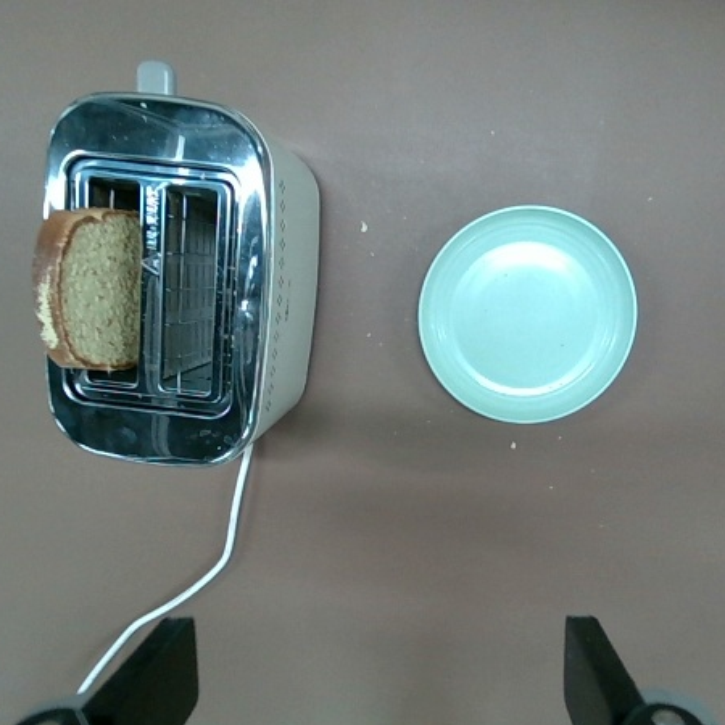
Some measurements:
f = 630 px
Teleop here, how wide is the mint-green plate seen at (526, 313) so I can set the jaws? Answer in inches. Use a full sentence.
To fit around the mint-green plate seen at (526, 313), the fingers should spread 7.8 inches.

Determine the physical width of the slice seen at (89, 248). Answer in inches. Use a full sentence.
The estimated width of the slice seen at (89, 248) is 2.7 inches.

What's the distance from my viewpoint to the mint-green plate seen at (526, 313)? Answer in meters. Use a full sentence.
In camera coordinates, the mint-green plate seen at (526, 313) has a depth of 0.585 meters.

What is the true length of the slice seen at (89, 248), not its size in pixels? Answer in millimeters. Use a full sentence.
The longest side of the slice seen at (89, 248) is approximately 101 millimeters.

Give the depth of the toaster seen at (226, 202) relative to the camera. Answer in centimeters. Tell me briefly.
The depth of the toaster seen at (226, 202) is 40.6 centimeters.

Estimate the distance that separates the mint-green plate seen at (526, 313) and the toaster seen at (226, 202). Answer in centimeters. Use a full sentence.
Between the mint-green plate seen at (526, 313) and the toaster seen at (226, 202), the distance is 29.2 centimeters.

